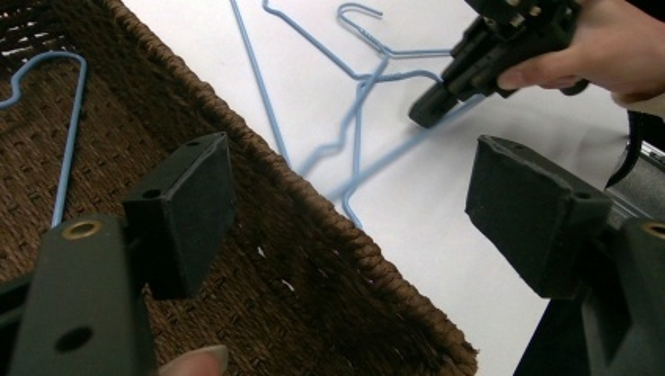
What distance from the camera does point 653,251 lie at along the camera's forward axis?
63mm

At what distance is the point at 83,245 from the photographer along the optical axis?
2.59 inches

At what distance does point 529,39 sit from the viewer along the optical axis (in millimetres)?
243

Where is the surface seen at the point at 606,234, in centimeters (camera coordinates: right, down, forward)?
(6.1, 1.0, 7.5)

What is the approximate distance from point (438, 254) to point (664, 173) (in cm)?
159.6

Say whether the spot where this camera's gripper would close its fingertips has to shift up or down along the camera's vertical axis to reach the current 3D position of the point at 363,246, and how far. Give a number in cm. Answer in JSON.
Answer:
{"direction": "down", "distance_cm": 2.5}

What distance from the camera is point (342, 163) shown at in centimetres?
29.2

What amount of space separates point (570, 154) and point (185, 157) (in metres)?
0.391

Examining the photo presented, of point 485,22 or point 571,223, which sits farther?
point 485,22

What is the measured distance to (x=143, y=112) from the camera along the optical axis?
0.253 meters

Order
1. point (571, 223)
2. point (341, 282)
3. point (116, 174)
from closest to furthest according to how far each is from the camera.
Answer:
1. point (571, 223)
2. point (341, 282)
3. point (116, 174)

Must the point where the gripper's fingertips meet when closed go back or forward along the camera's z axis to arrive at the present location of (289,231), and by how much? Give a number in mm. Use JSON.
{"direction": "forward", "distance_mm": 48}

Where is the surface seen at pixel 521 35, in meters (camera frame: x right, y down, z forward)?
(0.138, -0.112, 0.247)

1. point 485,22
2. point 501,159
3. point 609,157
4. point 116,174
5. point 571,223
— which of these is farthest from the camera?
point 609,157

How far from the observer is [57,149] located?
24.7cm

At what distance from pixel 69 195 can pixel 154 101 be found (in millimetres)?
92

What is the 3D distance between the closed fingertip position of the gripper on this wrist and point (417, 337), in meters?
0.062

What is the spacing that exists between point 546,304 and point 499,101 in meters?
0.226

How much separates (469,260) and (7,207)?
32.3 cm

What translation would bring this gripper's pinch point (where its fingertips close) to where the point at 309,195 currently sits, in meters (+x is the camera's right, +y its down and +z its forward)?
(-0.013, 0.007, 0.020)

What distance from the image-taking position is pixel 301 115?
1.032 feet

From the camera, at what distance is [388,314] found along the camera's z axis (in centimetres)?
12.2

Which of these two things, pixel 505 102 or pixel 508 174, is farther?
pixel 505 102

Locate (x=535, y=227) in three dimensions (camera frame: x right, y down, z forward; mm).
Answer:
(50, 10, 83)

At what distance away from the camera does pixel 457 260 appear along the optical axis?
0.857 ft

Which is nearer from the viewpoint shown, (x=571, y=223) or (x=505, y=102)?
(x=571, y=223)

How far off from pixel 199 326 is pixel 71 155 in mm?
157
